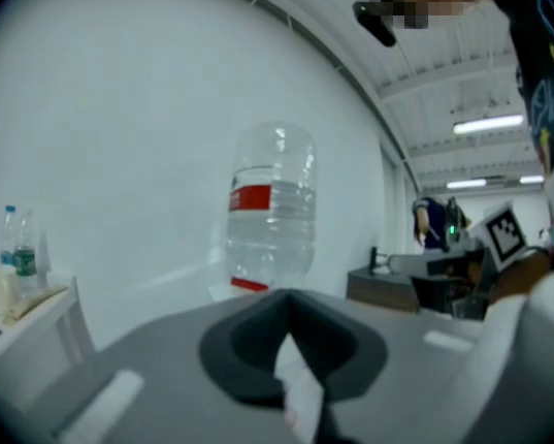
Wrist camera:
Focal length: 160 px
camera to the spot at pixel (206, 159) distance pls
Measure in centimeters. Format: JSON -> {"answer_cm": 51.0}
Find the depth of the spot at pixel (186, 181). Measure in centimeters. Format: JSON -> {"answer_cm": 47.2}
Let me check the distance from the spot at pixel (186, 181) to the spot at pixel (252, 91). Measure in centimeters. Format: JSON -> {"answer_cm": 54.0}
